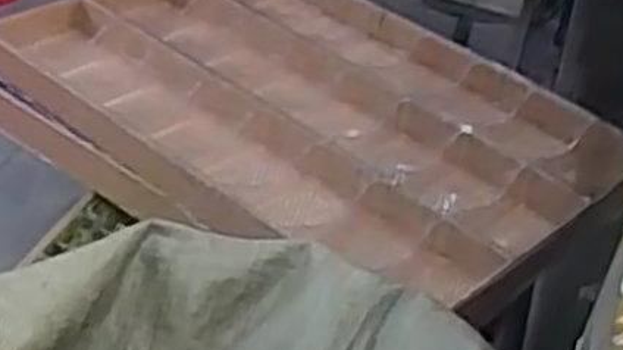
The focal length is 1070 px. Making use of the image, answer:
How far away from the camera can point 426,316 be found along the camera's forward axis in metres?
0.709

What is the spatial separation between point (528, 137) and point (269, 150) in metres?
0.311

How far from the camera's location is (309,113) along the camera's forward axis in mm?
1199

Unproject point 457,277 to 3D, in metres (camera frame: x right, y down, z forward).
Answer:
(0.143, 0.100, 1.068)

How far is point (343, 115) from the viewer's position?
1214 mm

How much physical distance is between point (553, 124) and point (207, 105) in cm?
38.9

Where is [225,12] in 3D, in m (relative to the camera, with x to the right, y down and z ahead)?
(-0.108, -0.204, 1.344)

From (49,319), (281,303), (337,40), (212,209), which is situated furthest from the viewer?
(337,40)

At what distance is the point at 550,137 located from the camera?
48.78 inches

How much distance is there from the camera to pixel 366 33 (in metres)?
1.351

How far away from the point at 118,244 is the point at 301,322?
0.448 feet

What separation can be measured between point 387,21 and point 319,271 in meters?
0.681

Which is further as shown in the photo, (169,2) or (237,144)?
(169,2)

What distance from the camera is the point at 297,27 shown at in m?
1.350

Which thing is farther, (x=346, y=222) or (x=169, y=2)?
(x=169, y=2)

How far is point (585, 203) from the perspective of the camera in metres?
1.120

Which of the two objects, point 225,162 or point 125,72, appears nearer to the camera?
point 225,162

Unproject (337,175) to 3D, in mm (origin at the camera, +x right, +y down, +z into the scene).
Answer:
(27, 1, 1124)

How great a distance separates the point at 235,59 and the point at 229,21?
6.4 centimetres

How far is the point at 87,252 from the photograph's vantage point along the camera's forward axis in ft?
2.345

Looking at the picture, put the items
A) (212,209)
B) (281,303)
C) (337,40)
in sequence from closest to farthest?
(281,303), (212,209), (337,40)

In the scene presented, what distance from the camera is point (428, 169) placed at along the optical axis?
3.905 ft

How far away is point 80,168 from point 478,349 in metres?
0.597
